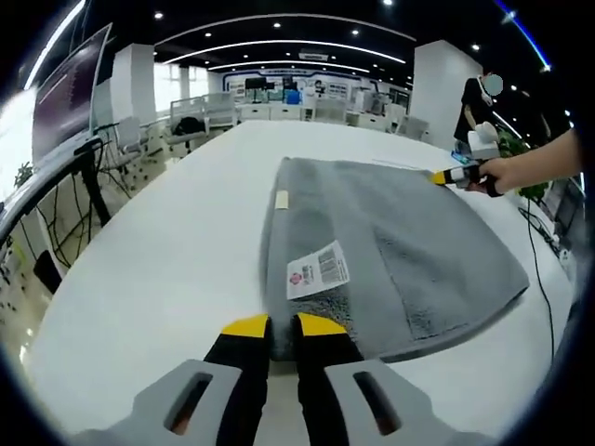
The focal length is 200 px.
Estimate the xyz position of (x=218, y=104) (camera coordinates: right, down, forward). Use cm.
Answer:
(-99.1, -164.2, 216.4)

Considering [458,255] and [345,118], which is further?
[345,118]

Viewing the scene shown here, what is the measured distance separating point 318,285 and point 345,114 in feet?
9.05

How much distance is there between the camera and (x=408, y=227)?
196mm

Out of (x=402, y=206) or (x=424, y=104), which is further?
(x=424, y=104)

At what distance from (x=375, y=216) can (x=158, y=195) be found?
1.011 feet

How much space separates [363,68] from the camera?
4.42m

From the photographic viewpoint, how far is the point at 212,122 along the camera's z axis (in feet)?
7.43

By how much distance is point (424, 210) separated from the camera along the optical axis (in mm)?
229

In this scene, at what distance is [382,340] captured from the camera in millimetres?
100

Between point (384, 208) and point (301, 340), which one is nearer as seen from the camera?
point (301, 340)

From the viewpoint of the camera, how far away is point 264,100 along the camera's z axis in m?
4.80

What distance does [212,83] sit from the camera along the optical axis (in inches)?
189.17

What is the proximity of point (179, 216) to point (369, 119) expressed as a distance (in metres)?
2.79

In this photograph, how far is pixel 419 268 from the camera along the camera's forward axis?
0.15 metres

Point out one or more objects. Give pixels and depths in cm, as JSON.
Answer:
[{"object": "small cream tag", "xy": [282, 199], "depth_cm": 24.1}, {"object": "white table", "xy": [157, 269], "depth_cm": 14.9}, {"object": "grey towel", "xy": [390, 251], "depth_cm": 16.4}, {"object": "white barcode label", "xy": [317, 269], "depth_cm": 13.5}]

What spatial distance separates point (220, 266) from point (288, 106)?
2.67 m

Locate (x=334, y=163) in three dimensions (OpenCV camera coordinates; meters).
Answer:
(0.082, -0.121, 0.360)
